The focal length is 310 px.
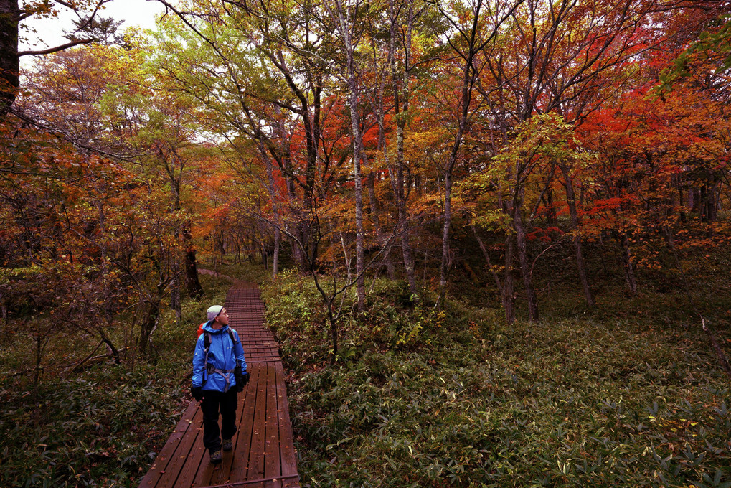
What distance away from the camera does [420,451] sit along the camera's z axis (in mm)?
4543

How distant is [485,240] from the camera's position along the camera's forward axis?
22.7 metres

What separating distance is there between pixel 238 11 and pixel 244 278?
18411mm

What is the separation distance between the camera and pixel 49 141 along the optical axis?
4.61m

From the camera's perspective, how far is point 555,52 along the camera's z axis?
1112cm

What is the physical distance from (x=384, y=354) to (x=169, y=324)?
9.58 metres

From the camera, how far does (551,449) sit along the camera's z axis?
4047 mm

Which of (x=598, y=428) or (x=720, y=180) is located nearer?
(x=598, y=428)

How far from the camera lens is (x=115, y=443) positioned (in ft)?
15.3

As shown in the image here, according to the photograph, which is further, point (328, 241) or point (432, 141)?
point (328, 241)

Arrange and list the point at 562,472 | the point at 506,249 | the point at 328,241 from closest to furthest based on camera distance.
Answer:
the point at 562,472 < the point at 506,249 < the point at 328,241

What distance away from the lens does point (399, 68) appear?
1211cm

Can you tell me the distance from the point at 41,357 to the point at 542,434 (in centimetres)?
900

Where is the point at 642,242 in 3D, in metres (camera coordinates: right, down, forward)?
(15.97, -0.10, 18.14)

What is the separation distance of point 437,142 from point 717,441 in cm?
1079

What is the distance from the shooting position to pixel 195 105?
14367 mm

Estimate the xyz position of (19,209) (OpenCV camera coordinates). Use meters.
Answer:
(-8.03, -0.79, 7.29)

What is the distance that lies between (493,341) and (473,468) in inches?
187

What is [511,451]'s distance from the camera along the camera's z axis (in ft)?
14.0

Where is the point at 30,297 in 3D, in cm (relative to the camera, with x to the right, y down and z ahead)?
(-743, 119, 698)

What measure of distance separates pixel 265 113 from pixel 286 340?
35.2 feet

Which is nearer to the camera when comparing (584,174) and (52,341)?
(52,341)

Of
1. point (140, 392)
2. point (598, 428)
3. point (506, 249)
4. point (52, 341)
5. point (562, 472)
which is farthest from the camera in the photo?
point (506, 249)
